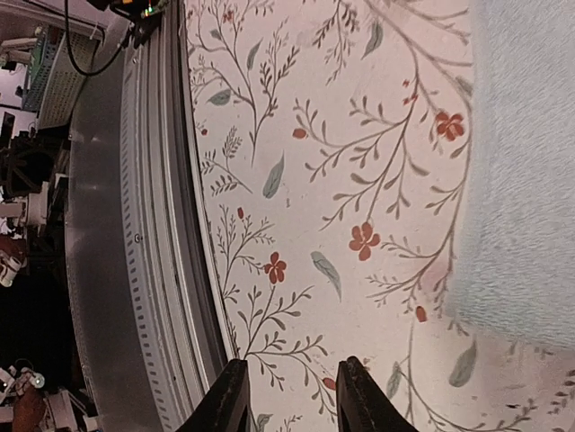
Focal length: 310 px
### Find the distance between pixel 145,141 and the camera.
Around 32.8 cm

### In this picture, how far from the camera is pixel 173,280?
Around 26.7 cm

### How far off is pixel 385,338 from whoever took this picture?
Around 14.4 cm

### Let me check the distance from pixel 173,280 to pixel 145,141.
Around 17.0 cm

